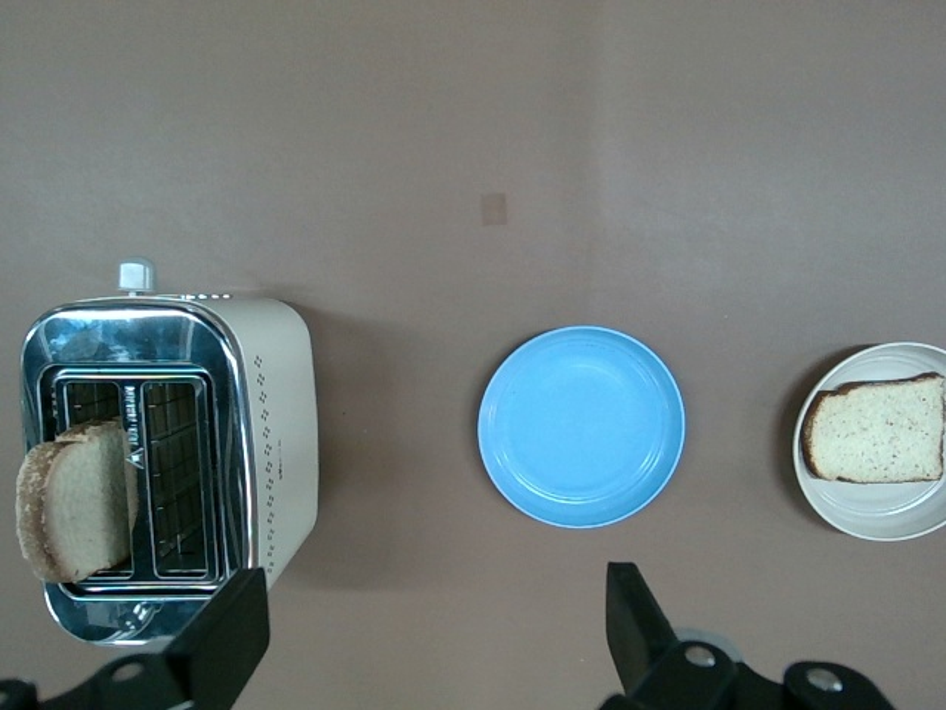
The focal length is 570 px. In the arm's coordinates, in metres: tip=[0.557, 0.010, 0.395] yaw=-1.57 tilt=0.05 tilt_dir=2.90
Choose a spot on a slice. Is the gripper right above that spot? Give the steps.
Slice: pixel (73, 502)
Going straight down, the gripper lands at: (472, 370)
Offset right in the image ≈ -0.253 m
Offset up in the image ≈ -0.050 m
Image right, in the arm's axes = (cos(yaw), sin(yaw)) = (cos(-1.57), sin(-1.57)) = (0.001, -1.000)
Image up, in the arm's axes = (-sin(yaw), cos(yaw)) = (1.000, 0.001)
Move = offset right × image right + offset up × image up = -0.253 × (0.001, -1.000) + (-0.050) × (1.000, 0.001) = (-0.050, 0.253) m
Goal = tip + move = (0.557, 0.010) + (-0.050, 0.253) = (0.507, 0.263) m
Length of the move = √((-0.050)² + 0.253²) = 0.258 m
Lined up (within 0.02 m)? 0.258 ≥ 0.02, so no
